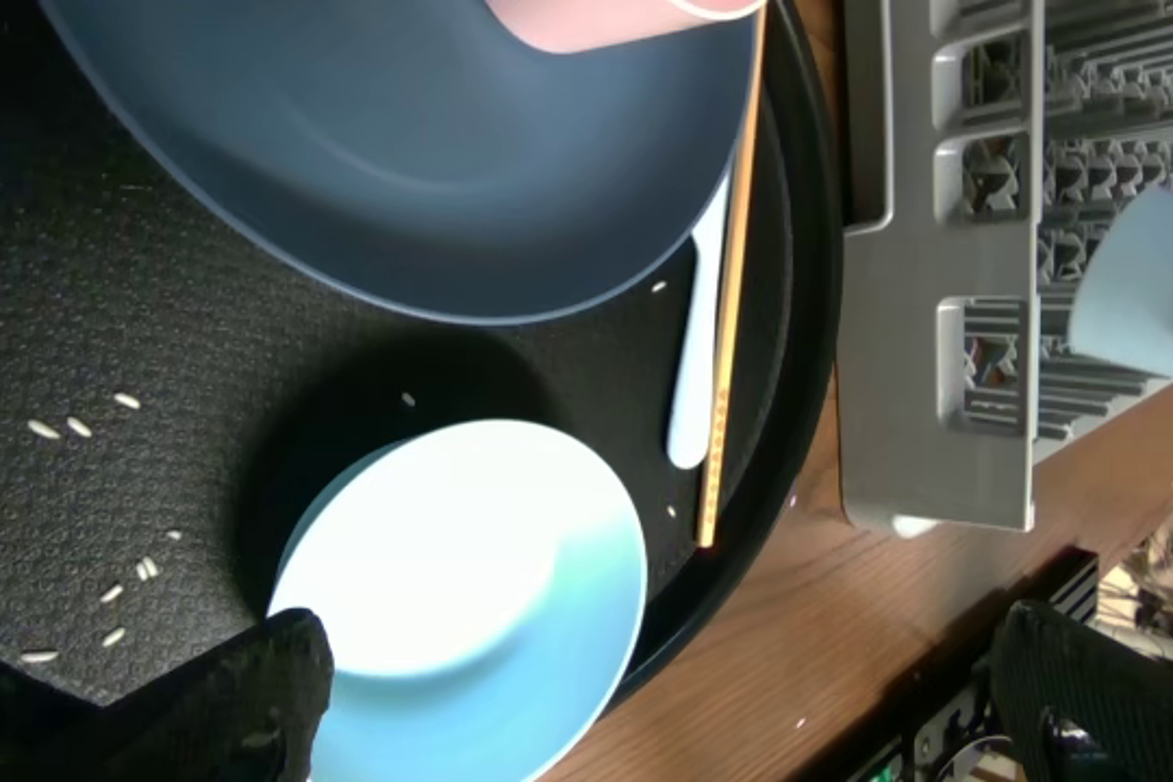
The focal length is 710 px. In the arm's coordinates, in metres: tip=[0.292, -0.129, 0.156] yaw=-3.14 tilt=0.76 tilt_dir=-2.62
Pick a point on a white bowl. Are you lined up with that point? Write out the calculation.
White bowl: pixel (468, 565)
Where the gripper would land, going straight down: (373, 478)
Offset right in the picture ≈ 0.044 m
Offset up in the picture ≈ -0.045 m
Picture right, in the arm's axes = (cos(yaw), sin(yaw)) = (cos(-3.14), sin(-3.14)) = (-1.000, -0.002)
Picture up, in the arm's axes = (-sin(yaw), cos(yaw)) = (0.002, -1.000)
Move = offset right × picture right + offset up × picture up = 0.044 × (-1.000, -0.002) + (-0.045) × (0.002, -1.000) = (-0.044, 0.045) m
Target = tip + move = (0.292, -0.129) + (-0.044, 0.045) = (0.248, -0.084) m
Distance to move = √((-0.044)² + 0.045²) = 0.063 m
Lined up (within 0.02 m)? 0.063 ≥ 0.02, so no
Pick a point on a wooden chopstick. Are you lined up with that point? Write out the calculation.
Wooden chopstick: pixel (737, 218)
Where the gripper would land, going straight down: (373, 478)
Offset right in the picture ≈ 0.165 m
Offset up in the picture ≈ 0.086 m
Picture right, in the arm's axes = (cos(yaw), sin(yaw)) = (cos(-3.14), sin(-3.14)) = (-1.000, -0.002)
Picture up, in the arm's axes = (-sin(yaw), cos(yaw)) = (0.002, -1.000)
Move = offset right × picture right + offset up × picture up = 0.165 × (-1.000, -0.002) + 0.086 × (0.002, -1.000) = (-0.165, -0.086) m
Target = tip + move = (0.292, -0.129) + (-0.165, -0.086) = (0.127, -0.215) m
Distance to move = √((-0.165)² + (-0.086)²) = 0.186 m
Lined up (within 0.02 m)? 0.186 ≥ 0.02, so no
